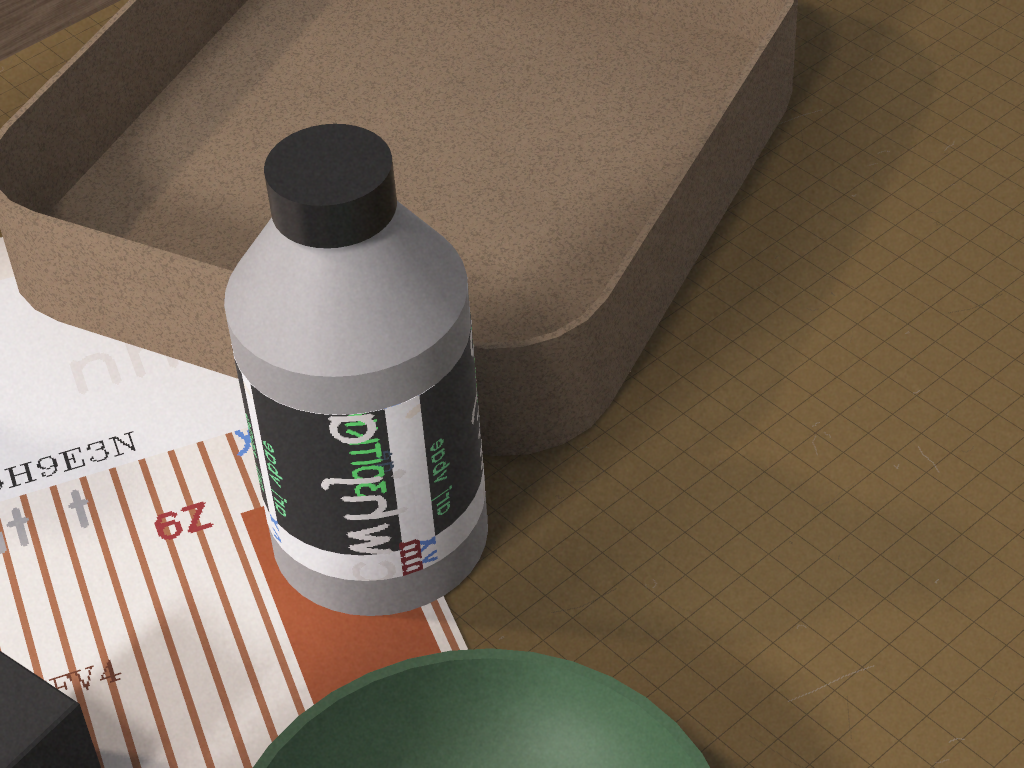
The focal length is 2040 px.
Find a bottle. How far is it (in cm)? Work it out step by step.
Position in the image: (358, 381)
Opposite edges: (241, 391), (473, 347)
Size in the image = √((473 - 241)² + (391 - 347)²) = 236 px
Real size ≈ 5.9 cm
Distance = focal length × real size / size in the image = 2040 × 5.9 / 236 = 51.0 cm
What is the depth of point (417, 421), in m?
0.502
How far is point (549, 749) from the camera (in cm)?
50.2
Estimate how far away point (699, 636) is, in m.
0.540
